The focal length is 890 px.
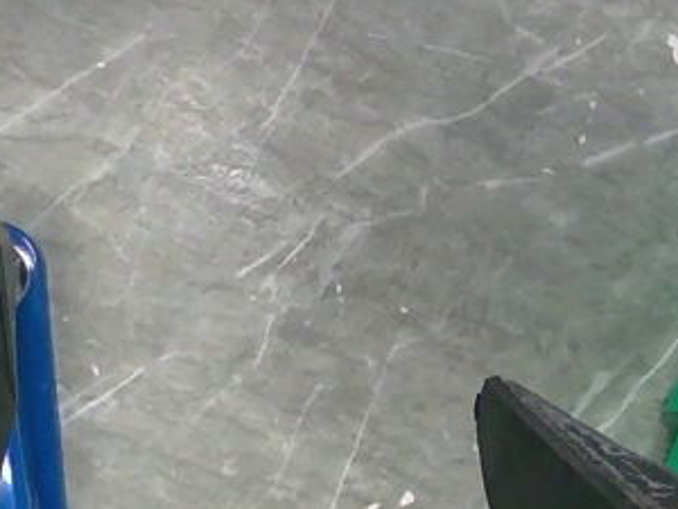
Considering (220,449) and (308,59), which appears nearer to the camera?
(220,449)

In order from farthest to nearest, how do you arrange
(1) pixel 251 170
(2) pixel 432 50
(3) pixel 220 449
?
(2) pixel 432 50 → (1) pixel 251 170 → (3) pixel 220 449

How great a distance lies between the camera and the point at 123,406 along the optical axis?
0.322 metres

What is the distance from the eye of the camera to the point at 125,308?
328 mm

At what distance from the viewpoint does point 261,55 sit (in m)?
0.356

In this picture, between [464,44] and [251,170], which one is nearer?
[251,170]

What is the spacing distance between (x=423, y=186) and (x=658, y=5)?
135 millimetres

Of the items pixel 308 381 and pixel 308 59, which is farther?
pixel 308 59

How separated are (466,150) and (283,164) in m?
0.075

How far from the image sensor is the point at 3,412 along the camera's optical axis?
14.5 cm

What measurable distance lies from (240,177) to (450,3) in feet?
0.381

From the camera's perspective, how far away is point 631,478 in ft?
0.327

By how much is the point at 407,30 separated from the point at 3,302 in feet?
0.649

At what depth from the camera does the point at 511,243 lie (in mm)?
361

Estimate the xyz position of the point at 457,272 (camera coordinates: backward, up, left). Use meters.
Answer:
(-0.354, -0.007, -0.046)

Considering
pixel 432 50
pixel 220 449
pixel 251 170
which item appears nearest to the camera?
pixel 220 449

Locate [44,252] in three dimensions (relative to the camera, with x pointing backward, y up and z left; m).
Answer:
(-0.326, 0.001, 0.111)

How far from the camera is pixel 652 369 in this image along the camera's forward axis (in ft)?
1.185

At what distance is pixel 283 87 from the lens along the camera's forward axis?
0.356m

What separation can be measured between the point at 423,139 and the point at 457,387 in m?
0.100

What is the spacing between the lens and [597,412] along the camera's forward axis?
1.161 feet

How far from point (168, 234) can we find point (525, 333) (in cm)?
14.5

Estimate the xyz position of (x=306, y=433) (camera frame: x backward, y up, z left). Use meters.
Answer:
(-0.332, -0.067, 0.013)
